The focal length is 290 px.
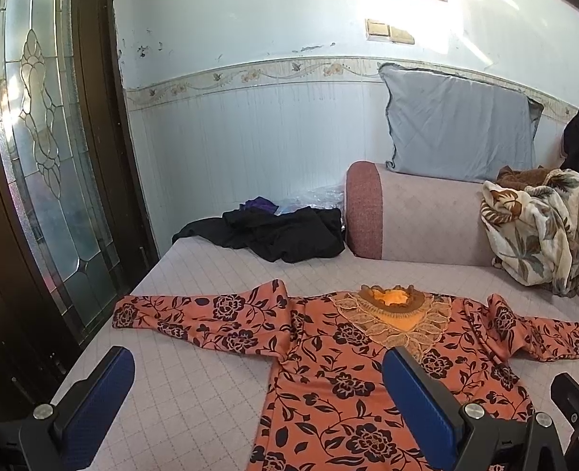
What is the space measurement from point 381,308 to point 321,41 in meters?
0.888

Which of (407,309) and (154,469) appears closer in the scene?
(154,469)

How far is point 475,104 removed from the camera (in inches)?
28.83

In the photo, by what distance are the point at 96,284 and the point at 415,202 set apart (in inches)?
41.06

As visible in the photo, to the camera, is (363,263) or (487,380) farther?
(363,263)

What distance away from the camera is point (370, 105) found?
0.968 meters

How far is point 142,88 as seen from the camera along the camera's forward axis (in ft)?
3.102

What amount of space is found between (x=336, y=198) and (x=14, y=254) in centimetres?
98.6

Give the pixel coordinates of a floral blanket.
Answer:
[543, 227]

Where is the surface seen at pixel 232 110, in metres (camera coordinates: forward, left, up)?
(1.011, 0.201, 0.473)

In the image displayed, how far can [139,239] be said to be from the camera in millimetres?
1099

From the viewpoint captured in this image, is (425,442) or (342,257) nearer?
(425,442)

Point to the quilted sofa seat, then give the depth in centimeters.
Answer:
[181, 366], 41.3 centimeters

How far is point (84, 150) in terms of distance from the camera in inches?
28.95

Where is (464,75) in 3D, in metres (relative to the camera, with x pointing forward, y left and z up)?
(0.824, -0.669, 0.608)

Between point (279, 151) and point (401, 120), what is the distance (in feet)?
1.546

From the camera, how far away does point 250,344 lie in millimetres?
448

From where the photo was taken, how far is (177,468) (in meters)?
0.253

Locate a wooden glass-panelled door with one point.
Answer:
(34, 137)

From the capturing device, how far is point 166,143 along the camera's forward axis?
42.55 inches
